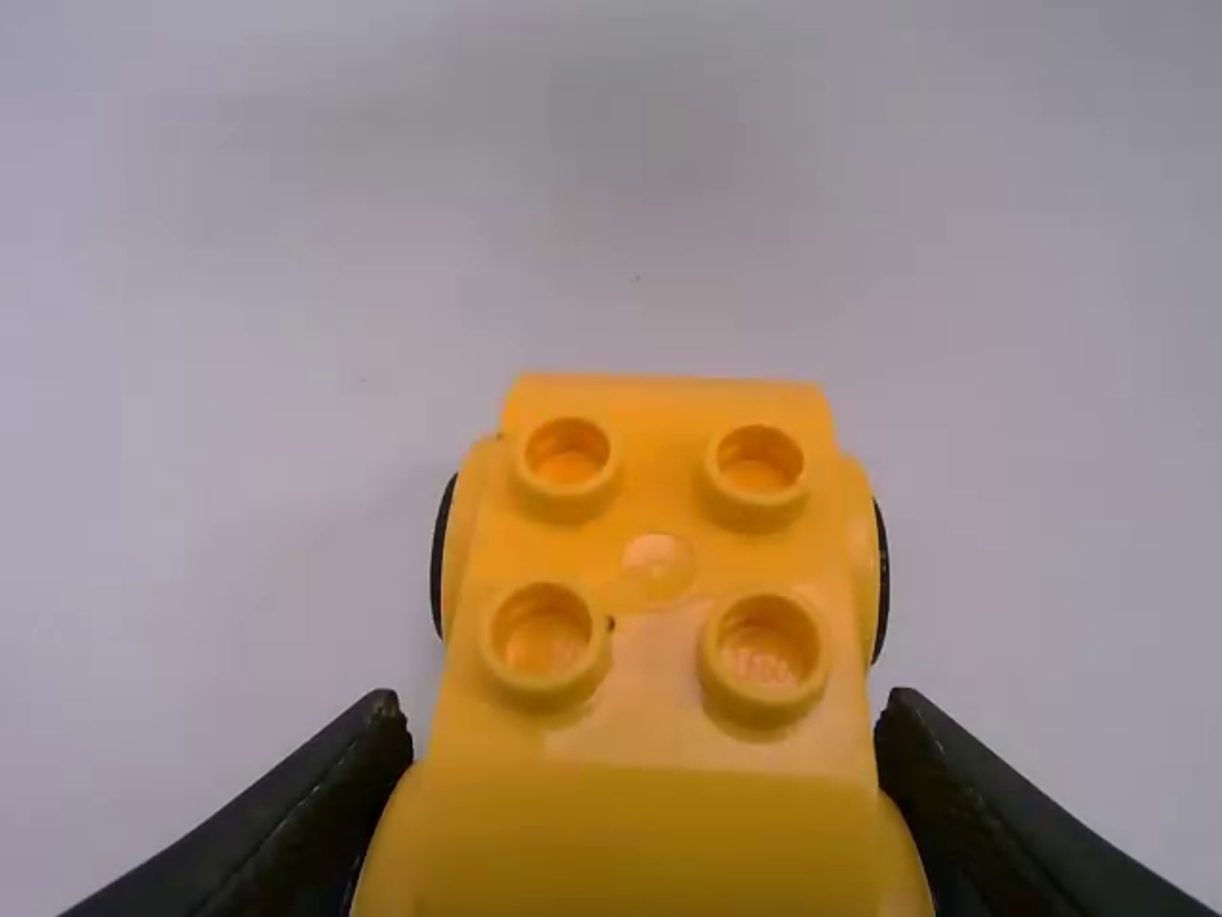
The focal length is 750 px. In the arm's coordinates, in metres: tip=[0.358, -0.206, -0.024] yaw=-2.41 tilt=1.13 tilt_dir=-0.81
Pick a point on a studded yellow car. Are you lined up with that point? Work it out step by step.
Studded yellow car: pixel (659, 652)
Where the gripper would land if it went straight down: (631, 736)
Error right in the image ≈ 0.005 m
Error up in the image ≈ -0.007 m (measured in the arm's xy plane; from this camera angle, the point appears above the landing spot)
Image right, in the arm's axes = (cos(yaw), sin(yaw)) = (cos(-2.41), sin(-2.41)) = (-0.744, -0.668)
Image up, in the arm's axes = (-sin(yaw), cos(yaw)) = (0.668, -0.744)
Move = error right * image right + error up * image up = 0.005 * (-0.744, -0.668) + (-0.007) * (0.668, -0.744) = (-0.008, 0.002) m
Target = tip + move = (0.358, -0.206) + (-0.008, 0.002) = (0.350, -0.204) m
Distance to move = sqrt((-0.008)^2 + 0.002^2) = 0.008 m
Lined up (within 0.02 m)? 0.008 < 0.02, so yes
